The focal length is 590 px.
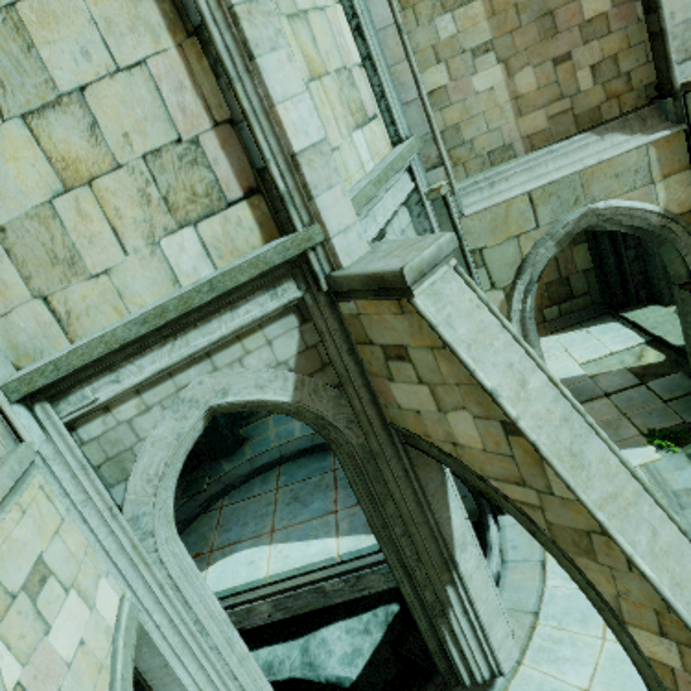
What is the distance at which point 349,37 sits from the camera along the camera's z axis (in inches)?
326

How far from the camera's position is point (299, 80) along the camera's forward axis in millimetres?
5820

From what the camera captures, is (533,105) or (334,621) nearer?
(533,105)

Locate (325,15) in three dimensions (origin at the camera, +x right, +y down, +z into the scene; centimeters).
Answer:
(-29, -436, 767)

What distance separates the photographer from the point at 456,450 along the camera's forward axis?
6666 mm

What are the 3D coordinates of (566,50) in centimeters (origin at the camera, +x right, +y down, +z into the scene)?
(334, -454, 932)

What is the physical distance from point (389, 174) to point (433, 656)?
6.88 metres

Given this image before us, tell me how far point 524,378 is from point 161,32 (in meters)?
4.84

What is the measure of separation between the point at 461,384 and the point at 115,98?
4352mm

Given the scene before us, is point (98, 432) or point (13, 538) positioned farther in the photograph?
point (98, 432)

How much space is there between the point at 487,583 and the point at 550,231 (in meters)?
5.48

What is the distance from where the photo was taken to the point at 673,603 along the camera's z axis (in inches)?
227

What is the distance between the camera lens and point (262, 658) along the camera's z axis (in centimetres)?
1310

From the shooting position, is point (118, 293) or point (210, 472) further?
point (210, 472)

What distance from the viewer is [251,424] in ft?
62.1

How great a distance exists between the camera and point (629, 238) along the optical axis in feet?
51.3

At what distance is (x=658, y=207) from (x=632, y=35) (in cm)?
262

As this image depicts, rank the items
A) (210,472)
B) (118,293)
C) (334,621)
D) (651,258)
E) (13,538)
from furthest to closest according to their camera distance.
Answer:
(210,472)
(651,258)
(334,621)
(118,293)
(13,538)

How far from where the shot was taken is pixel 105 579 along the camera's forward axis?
19.5ft

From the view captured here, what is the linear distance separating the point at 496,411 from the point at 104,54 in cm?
504

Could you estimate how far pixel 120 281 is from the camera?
5.76 m

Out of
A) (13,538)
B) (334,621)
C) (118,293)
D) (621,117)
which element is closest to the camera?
(13,538)

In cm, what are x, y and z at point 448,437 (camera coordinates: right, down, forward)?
(109, 100, 662)
